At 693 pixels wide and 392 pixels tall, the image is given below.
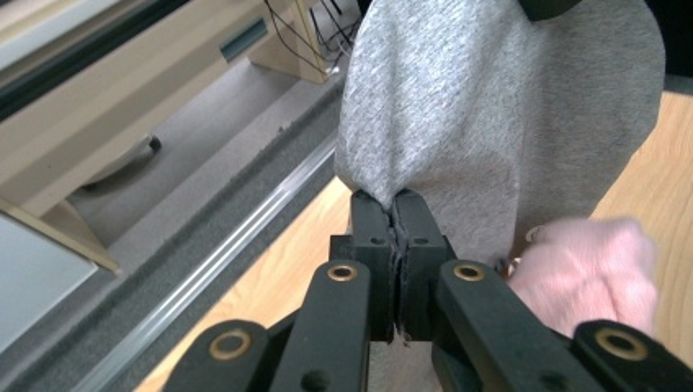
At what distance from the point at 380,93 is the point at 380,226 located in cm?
3.5

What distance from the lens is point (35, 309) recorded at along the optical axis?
1109 mm

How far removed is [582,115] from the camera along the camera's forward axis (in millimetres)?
158

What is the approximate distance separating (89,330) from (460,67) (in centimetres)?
143.6

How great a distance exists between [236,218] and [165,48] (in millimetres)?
598

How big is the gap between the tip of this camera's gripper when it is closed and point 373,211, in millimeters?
16

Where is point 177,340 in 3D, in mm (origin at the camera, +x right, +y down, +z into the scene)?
(-499, 431, 1042)

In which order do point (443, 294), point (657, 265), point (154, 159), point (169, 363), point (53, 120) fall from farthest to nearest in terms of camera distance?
point (154, 159) > point (53, 120) > point (169, 363) > point (657, 265) > point (443, 294)

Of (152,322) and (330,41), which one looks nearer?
(152,322)

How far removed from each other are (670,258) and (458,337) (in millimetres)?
354

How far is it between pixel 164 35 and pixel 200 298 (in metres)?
0.83

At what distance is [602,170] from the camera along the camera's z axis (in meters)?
0.17

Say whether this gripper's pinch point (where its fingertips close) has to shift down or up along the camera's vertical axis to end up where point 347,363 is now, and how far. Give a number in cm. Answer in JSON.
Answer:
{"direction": "down", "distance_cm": 1.7}

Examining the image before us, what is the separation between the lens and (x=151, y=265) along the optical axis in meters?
1.24

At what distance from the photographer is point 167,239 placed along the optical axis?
129.4cm

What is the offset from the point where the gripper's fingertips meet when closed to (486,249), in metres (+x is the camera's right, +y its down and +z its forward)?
(0.053, 0.018, 0.048)

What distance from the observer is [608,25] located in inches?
5.43

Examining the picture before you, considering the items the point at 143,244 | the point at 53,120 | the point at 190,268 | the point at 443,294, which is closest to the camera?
the point at 443,294

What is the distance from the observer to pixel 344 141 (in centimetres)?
10.0

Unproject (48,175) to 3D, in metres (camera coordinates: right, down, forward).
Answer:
(-0.864, -0.058, 1.019)

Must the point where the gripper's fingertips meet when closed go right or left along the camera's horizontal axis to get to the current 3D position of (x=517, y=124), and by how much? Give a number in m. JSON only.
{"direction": "right", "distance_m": 0.053}

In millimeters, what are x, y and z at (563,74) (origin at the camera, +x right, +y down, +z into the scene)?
(95, -53, 153)

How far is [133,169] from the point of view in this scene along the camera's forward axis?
5.277 feet

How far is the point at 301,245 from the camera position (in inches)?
16.26

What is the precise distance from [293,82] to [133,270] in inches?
41.95

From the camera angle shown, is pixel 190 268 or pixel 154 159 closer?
pixel 190 268

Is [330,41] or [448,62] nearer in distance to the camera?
[448,62]
